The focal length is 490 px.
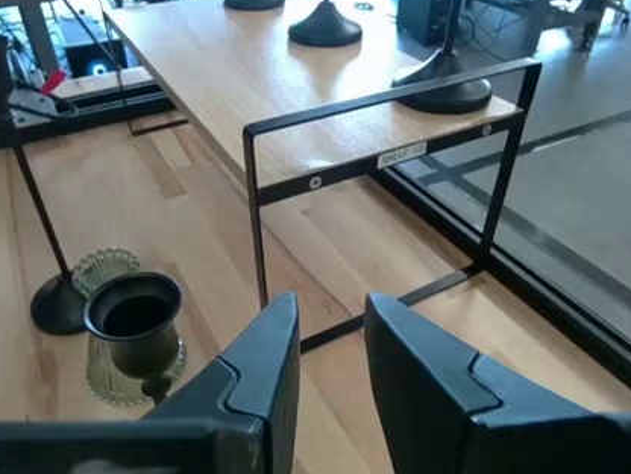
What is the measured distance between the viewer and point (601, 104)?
106.59 inches

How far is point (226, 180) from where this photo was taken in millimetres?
535

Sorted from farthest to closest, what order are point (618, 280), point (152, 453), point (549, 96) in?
point (549, 96) > point (618, 280) > point (152, 453)

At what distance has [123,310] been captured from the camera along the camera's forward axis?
6.84 inches

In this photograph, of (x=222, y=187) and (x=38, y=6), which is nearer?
(x=222, y=187)

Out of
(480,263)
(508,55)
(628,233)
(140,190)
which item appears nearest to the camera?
(480,263)

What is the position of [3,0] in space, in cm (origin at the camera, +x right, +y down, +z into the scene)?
(-85.0, -64.3, 129.5)

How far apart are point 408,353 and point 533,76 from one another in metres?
0.297

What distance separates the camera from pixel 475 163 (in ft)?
7.276

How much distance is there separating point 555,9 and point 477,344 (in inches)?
137.73

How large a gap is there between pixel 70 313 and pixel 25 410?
0.256 ft

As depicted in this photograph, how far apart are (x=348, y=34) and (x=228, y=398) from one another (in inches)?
16.74

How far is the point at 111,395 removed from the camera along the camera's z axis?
324mm

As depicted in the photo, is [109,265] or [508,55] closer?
[109,265]

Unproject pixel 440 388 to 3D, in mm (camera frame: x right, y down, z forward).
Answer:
(17, 21, 69)

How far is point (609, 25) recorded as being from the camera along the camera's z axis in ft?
12.042

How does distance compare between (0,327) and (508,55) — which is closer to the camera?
(0,327)

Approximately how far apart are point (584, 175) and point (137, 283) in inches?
91.97

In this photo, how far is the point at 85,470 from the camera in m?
0.034

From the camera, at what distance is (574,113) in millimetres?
2611

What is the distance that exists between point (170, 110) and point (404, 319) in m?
0.642

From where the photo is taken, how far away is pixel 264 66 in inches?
15.69

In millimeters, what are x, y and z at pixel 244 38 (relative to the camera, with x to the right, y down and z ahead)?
(-65, -182, 449)
